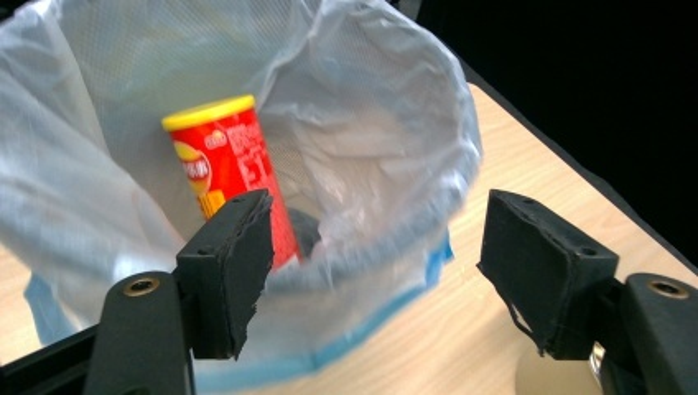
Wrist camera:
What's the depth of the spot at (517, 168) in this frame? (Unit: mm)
573mm.
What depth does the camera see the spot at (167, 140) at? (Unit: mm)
286mm.
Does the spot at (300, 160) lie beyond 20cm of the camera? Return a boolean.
True
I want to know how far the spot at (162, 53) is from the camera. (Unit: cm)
24.6cm.
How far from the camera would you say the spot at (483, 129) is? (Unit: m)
0.621m.
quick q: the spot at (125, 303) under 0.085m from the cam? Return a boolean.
True
